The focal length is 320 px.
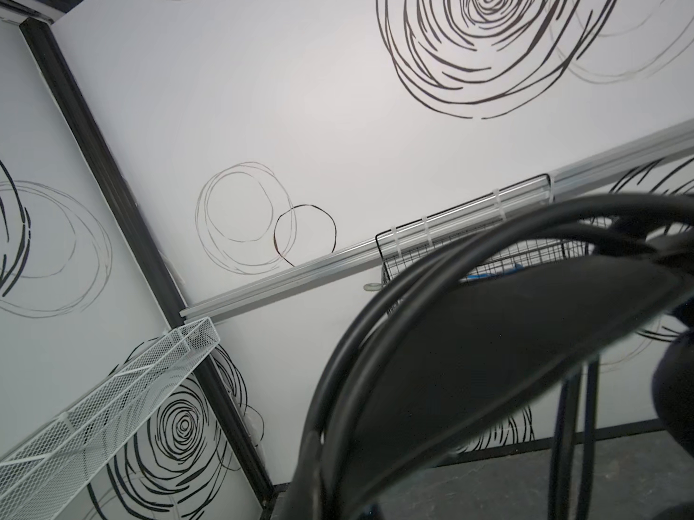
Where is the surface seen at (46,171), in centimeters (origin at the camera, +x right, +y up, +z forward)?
(-47.1, 12.9, 47.4)

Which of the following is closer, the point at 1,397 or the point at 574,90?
the point at 1,397

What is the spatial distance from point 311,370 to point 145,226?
427 millimetres

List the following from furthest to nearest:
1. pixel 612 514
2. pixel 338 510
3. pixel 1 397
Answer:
1. pixel 612 514
2. pixel 1 397
3. pixel 338 510

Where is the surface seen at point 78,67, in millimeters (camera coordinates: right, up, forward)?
(-473, 316, 537)

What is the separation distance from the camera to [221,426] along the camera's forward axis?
25.86 inches

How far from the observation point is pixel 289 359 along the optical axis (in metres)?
0.659

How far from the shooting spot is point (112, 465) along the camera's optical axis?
44.5 cm

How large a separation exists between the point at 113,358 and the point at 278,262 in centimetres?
30.4

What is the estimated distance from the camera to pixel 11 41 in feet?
1.585

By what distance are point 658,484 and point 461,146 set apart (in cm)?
53.1

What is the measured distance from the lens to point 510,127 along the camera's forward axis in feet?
1.602

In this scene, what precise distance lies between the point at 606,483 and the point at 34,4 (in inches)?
45.08

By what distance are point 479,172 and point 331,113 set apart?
0.250 meters

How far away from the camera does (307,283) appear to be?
0.609 meters

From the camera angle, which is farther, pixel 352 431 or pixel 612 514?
pixel 612 514

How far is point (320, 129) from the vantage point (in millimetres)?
524

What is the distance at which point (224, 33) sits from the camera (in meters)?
0.500

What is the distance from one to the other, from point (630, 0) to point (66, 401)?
2.956 ft

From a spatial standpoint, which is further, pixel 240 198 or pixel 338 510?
pixel 240 198

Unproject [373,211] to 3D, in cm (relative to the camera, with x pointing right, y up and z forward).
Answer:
(4.5, 7.6, 54.8)

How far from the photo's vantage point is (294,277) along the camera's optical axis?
0.558m

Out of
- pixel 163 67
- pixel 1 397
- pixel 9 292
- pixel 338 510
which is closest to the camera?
pixel 338 510
